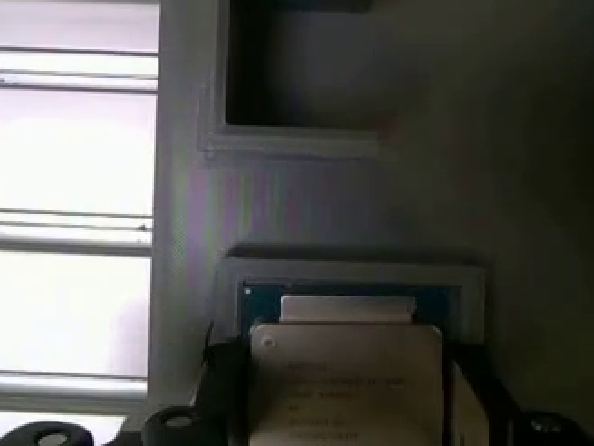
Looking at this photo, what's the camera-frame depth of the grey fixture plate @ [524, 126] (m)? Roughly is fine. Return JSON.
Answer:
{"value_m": 0.17}
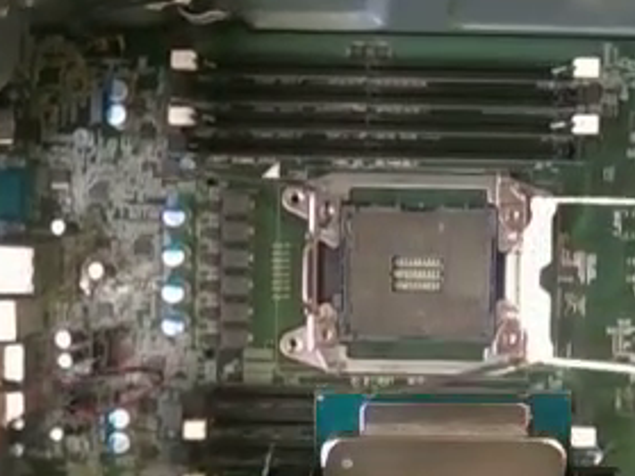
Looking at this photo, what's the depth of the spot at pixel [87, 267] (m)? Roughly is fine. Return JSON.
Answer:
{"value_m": 0.35}
